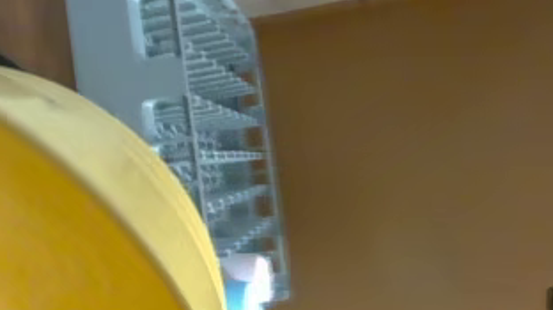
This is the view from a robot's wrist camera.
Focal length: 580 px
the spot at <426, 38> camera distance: 1171 mm
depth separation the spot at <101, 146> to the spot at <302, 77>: 1100 mm
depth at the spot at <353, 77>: 1183 mm
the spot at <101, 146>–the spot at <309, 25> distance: 1147 mm
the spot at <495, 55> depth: 1145 mm
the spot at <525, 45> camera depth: 1139 mm
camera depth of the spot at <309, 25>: 1210 mm
